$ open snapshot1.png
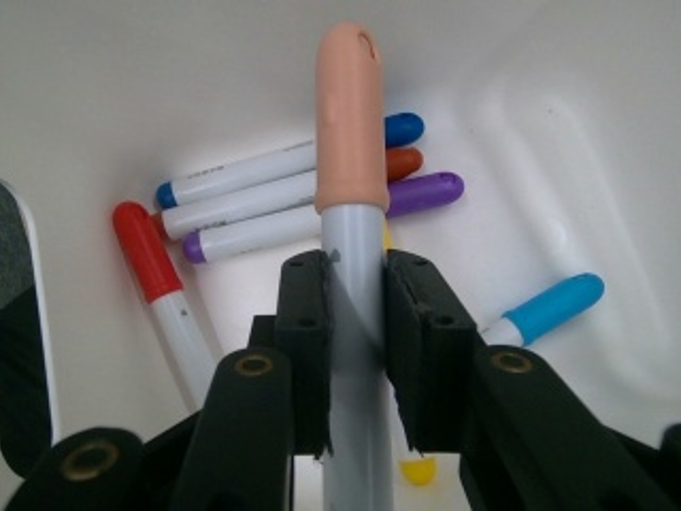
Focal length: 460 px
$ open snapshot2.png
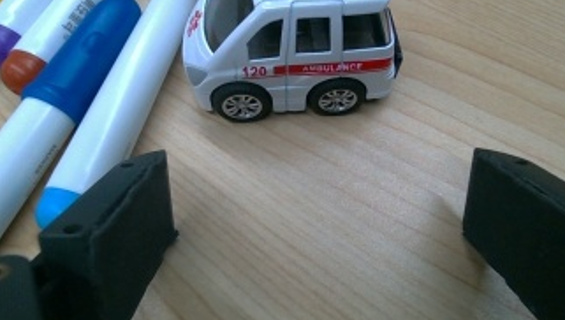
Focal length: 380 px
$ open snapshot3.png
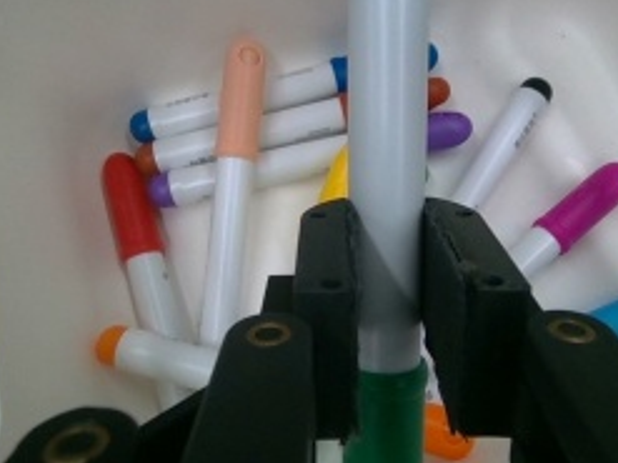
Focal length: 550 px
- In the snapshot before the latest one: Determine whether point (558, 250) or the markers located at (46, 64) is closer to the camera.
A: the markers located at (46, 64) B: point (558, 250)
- B: point (558, 250)
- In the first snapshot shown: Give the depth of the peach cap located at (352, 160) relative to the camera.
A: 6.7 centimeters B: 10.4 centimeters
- B: 10.4 centimeters
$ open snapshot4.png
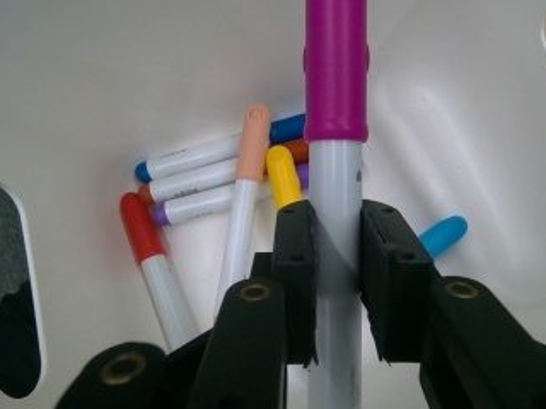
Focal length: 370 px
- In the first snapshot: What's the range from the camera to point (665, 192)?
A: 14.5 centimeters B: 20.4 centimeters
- B: 20.4 centimeters
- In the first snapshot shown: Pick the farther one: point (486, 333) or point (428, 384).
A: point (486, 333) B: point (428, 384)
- A: point (486, 333)
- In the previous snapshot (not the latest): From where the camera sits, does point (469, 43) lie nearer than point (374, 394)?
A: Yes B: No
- B: No
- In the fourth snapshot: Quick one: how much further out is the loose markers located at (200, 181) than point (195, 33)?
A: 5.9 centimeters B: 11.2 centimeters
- A: 5.9 centimeters
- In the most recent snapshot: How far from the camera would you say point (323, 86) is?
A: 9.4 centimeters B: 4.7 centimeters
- A: 9.4 centimeters
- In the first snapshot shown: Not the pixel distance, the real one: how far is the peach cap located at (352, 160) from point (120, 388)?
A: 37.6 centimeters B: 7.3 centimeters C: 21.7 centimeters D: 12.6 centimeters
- D: 12.6 centimeters
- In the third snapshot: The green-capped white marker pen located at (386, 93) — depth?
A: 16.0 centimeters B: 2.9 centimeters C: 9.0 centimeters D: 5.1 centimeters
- C: 9.0 centimeters
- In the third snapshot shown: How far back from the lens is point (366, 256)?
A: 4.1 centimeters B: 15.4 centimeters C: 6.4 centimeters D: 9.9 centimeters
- D: 9.9 centimeters
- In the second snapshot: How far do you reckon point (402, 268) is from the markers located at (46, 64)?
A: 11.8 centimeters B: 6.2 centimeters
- A: 11.8 centimeters
